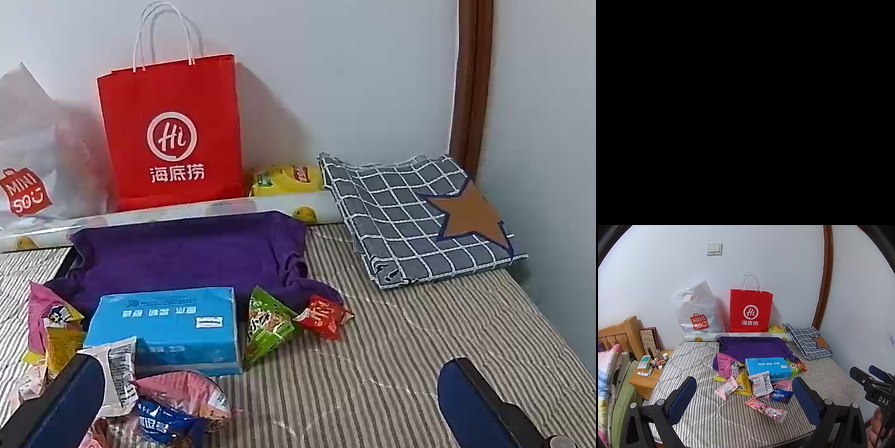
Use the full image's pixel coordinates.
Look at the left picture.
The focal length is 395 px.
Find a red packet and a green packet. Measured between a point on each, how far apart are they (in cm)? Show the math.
Red packet: pixel (325, 317), depth ≈ 41.9 cm
Green packet: pixel (267, 323), depth ≈ 38.6 cm
Difference in the image plane ≈ 6.2 cm
Depth difference = 41.9 - 38.6 = 3.3 cm
Straight-line distance = √(difference in the image plane² + depth difference²) = √(6.2² + 3.3²) = 7.0 cm
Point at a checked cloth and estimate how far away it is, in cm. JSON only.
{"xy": [417, 215], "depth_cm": 60.2}
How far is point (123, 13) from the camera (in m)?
0.570
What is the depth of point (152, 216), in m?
0.616
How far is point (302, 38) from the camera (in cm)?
63.5
